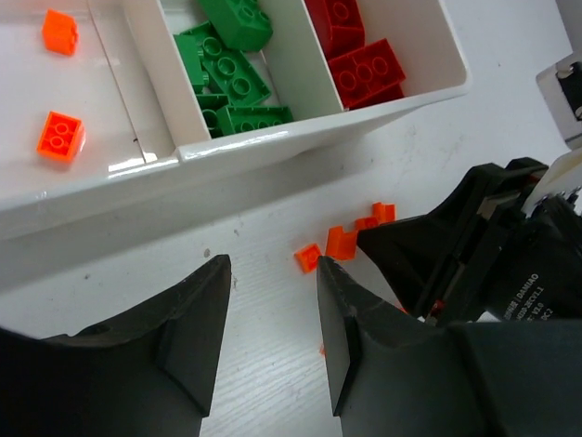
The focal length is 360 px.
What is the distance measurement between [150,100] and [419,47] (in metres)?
0.185

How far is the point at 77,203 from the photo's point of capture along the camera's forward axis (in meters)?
0.155

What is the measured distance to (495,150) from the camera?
0.386 m

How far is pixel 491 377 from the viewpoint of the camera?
1.26 inches

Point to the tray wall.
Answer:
(272, 150)

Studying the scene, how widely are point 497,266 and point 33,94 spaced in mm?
271

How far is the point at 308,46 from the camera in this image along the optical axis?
0.224m

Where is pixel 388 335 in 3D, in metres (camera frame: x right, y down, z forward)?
(0.019, 0.022, 0.069)

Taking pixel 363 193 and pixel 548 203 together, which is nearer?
pixel 548 203

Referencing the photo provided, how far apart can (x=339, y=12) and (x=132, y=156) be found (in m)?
0.178

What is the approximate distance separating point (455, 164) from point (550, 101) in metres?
0.200

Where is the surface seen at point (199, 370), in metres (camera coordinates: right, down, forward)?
(-0.025, 0.041, 0.097)

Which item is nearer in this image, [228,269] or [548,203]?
[228,269]

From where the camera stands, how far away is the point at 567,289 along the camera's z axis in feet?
0.524

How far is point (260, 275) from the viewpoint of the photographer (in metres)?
0.250

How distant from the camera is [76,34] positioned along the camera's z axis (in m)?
0.219

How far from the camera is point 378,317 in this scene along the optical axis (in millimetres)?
84
